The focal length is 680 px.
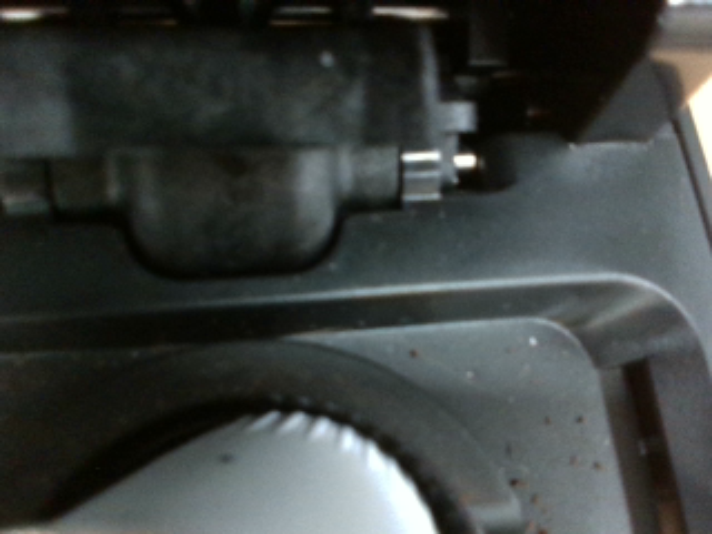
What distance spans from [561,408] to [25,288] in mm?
62

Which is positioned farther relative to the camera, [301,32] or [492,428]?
[492,428]

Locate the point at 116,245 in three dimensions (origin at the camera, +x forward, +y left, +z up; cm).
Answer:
(7.4, 2.7, 0.2)

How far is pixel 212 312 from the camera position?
0.243 feet

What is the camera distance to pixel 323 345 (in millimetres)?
82

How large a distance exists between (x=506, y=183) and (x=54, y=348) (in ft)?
0.182

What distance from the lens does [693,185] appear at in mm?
86

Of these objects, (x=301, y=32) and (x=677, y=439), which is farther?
(x=677, y=439)

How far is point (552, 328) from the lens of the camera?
8.6 centimetres

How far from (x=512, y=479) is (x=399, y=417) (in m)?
0.018

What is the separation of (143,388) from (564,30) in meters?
0.064

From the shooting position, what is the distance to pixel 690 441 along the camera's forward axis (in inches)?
3.09

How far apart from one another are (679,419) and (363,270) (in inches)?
1.60

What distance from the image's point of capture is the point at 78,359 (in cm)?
7.8

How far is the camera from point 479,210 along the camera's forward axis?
81 millimetres

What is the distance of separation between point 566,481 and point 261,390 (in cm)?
3.8

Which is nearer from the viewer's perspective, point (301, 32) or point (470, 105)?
point (301, 32)

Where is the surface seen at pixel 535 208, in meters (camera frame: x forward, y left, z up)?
(0.082, -0.020, 0.007)

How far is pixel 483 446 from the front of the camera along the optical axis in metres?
0.081

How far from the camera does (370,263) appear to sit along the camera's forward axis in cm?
7.7

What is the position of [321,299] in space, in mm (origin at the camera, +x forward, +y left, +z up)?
(75, 5, -4)
